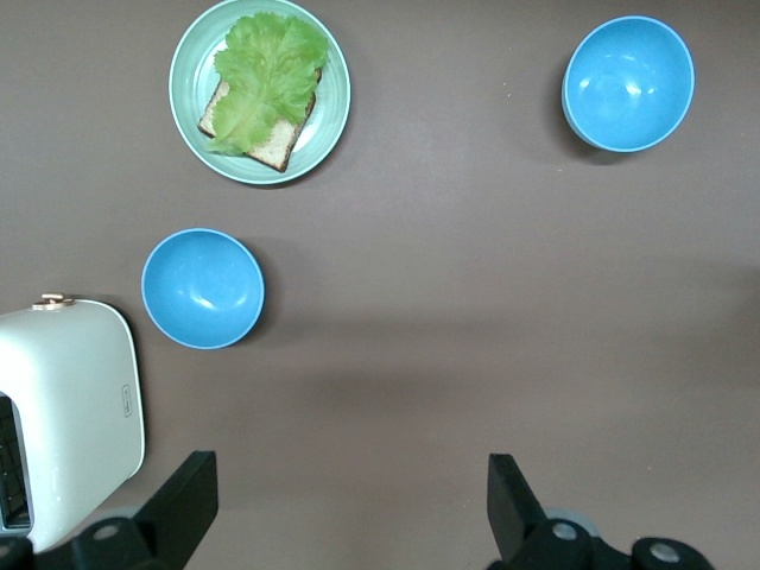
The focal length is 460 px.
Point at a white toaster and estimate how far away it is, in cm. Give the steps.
Position in the image: (73, 434)
Endpoints: (72, 299), (72, 530)
Apparent size = 530 − 299 = 231 px
Real size ≈ 24.2 cm
Depth = focal length × real size / apparent size = 460 × 24.2 / 231 = 48.2 cm
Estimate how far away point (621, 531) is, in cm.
60.2
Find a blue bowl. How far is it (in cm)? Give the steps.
Position in the image: (629, 76)
Endpoints: (569, 64), (689, 104)
Apparent size = √((689 − 569)² + (104 − 64)²) = 126 px
Real size ≈ 13.0 cm
Depth = focal length × real size / apparent size = 460 × 13.0 / 126 = 47.5 cm
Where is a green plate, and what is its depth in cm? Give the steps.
Position in the image: (194, 77)
Endpoints: (169, 92), (349, 92)
Apparent size = 349 − 169 = 180 px
Real size ≈ 19.7 cm
Depth = focal length × real size / apparent size = 460 × 19.7 / 180 = 50.3 cm
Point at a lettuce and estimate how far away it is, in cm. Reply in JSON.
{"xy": [273, 56], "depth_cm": 49.6}
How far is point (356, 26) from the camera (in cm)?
51.3
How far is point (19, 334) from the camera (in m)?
0.424
